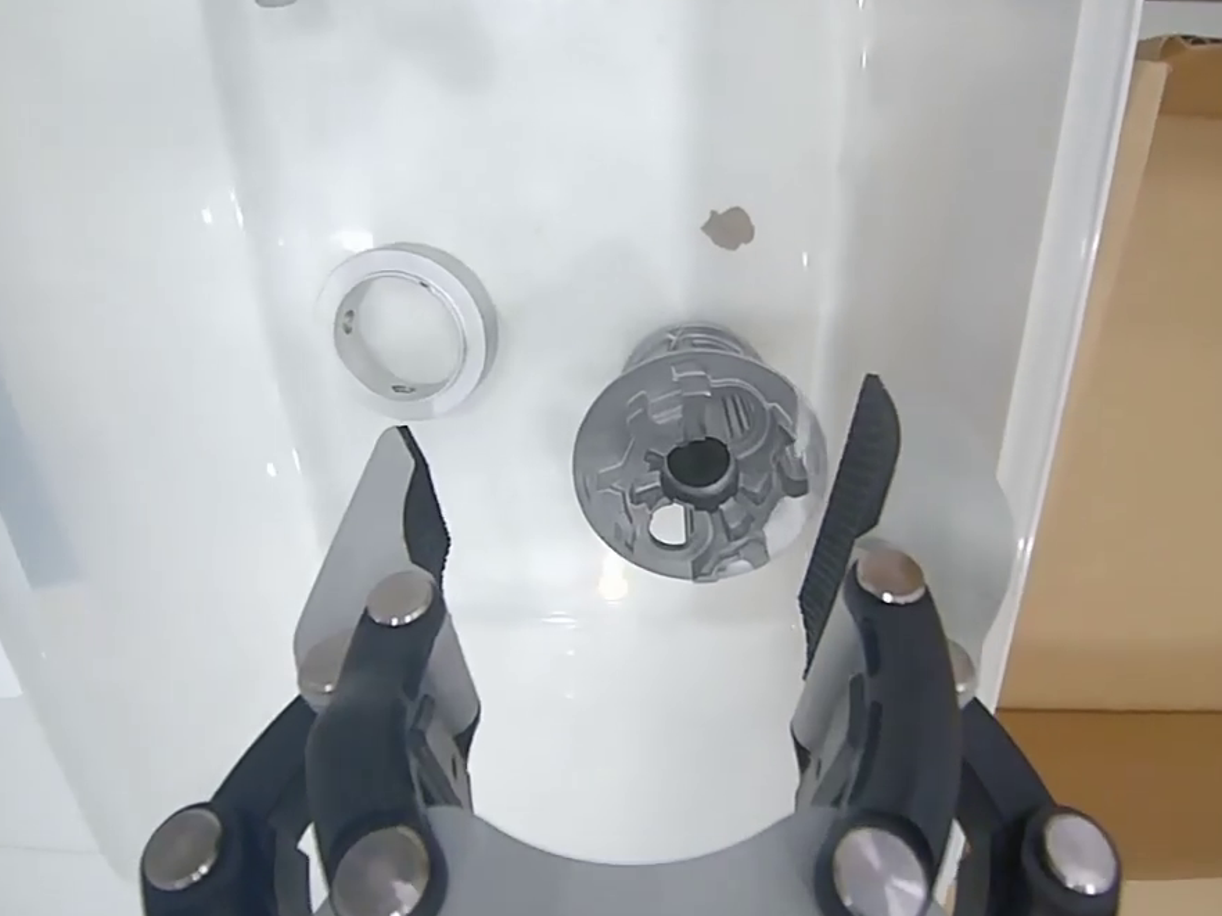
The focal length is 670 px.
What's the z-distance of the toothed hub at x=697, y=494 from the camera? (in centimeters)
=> 15.7
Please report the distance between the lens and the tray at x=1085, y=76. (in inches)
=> 3.7
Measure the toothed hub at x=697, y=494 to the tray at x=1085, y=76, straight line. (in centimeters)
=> 11.0
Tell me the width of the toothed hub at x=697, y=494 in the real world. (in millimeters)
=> 59
